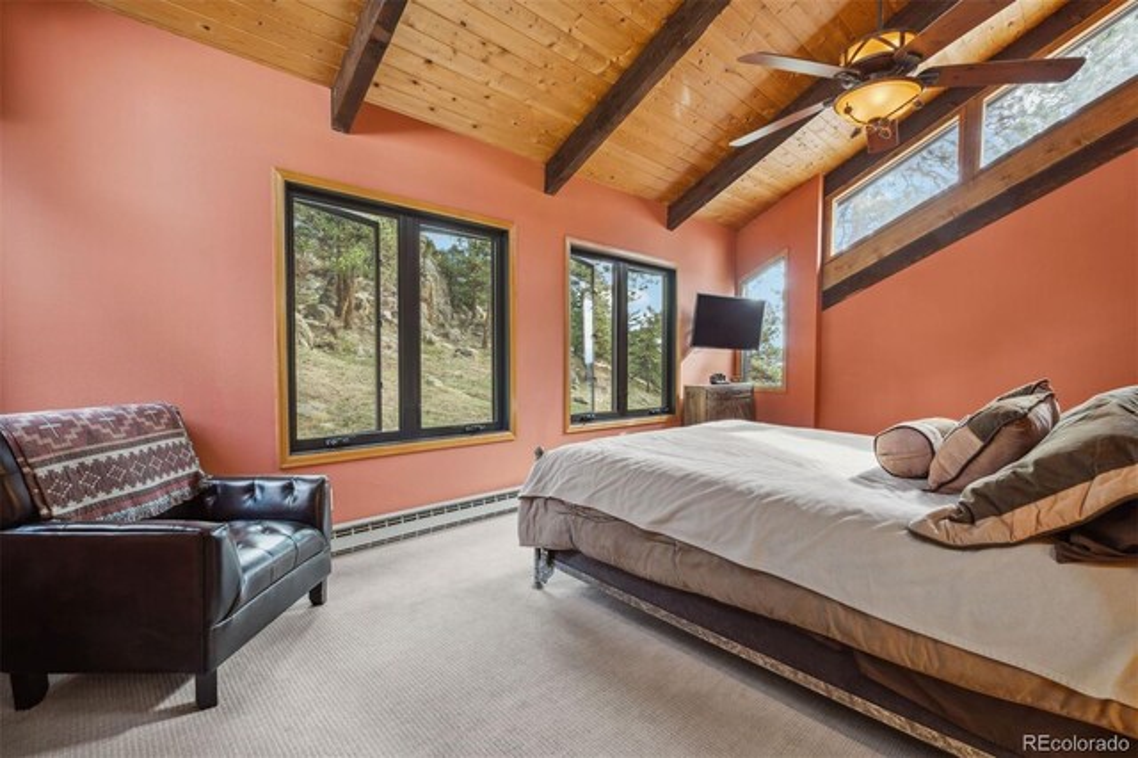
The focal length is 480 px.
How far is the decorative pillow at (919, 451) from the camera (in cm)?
182.5
